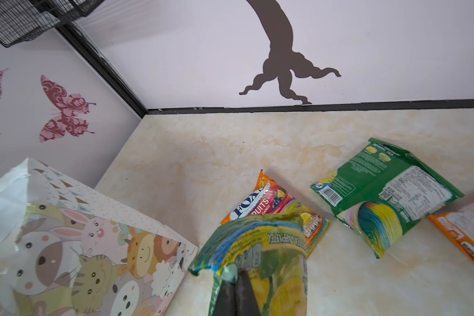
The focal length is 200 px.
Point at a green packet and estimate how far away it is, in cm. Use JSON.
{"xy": [384, 190], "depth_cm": 29.4}
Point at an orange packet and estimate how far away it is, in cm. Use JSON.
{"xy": [270, 199], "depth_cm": 35.6}
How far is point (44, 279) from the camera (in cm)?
17.6
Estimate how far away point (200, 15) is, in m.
0.45
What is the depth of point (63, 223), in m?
0.20
